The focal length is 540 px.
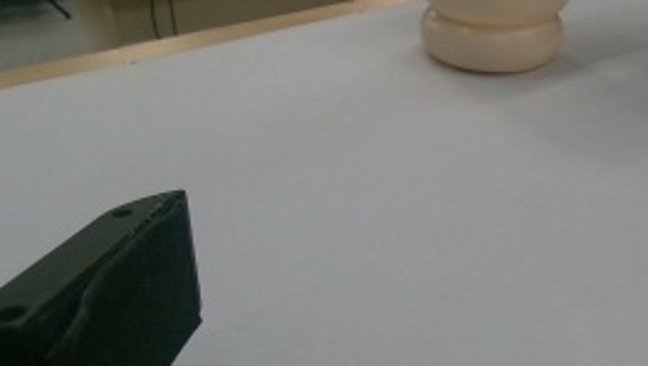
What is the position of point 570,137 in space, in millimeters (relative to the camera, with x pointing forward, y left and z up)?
(284, -137, 26)

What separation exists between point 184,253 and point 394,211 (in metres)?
0.159

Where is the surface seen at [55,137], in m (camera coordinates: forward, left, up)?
(0.321, 0.146, 0.025)

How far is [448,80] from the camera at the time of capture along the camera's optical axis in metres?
0.356

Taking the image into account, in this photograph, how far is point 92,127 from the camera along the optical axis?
0.329 metres

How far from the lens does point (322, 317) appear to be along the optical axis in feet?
0.626

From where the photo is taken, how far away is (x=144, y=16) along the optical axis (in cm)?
152.9

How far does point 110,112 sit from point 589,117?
0.943 ft

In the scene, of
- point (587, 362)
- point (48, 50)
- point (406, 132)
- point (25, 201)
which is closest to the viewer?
point (587, 362)

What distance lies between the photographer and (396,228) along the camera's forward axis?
23.0cm

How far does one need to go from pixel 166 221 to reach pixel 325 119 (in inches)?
9.37

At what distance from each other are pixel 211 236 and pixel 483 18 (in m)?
0.222

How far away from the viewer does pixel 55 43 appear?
2640mm

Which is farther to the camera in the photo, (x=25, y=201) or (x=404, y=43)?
(x=404, y=43)

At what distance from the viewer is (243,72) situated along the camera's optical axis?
0.388 meters

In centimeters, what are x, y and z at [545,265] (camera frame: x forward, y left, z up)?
(20.2, -8.8, -3.3)

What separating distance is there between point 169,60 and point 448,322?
308 mm

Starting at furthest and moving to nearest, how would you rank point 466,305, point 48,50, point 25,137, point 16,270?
point 48,50 → point 25,137 → point 16,270 → point 466,305

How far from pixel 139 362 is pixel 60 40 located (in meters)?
2.905

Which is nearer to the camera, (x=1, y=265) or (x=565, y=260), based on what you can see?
(x=565, y=260)

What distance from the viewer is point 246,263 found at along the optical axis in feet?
0.717

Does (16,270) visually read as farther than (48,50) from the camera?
No

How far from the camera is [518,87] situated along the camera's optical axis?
34.2 centimetres
